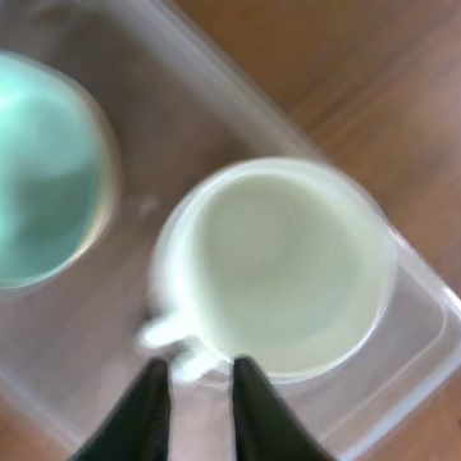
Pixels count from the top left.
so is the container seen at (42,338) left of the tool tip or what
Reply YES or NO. YES
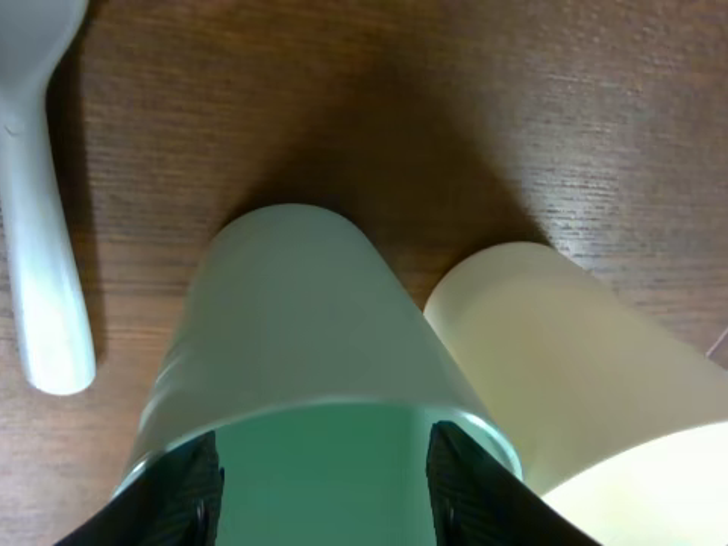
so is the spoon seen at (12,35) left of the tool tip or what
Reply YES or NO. YES
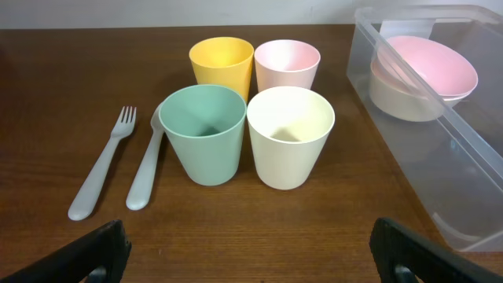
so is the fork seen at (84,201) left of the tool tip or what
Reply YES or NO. YES
